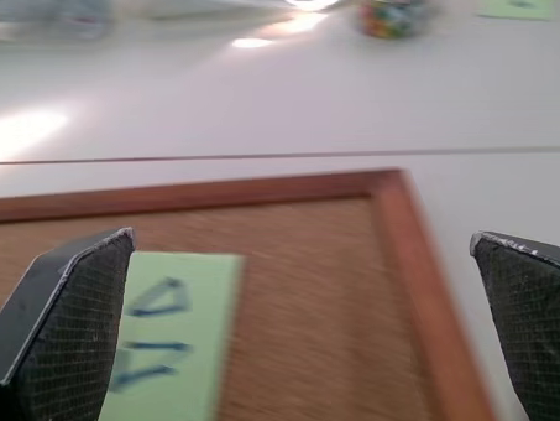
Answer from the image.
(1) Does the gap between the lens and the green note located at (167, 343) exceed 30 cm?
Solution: no
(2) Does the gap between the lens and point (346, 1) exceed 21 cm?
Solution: yes
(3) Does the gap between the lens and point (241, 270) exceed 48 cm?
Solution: no
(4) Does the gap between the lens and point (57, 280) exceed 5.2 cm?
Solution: yes
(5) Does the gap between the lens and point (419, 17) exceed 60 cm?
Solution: no
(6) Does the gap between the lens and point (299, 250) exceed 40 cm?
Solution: no
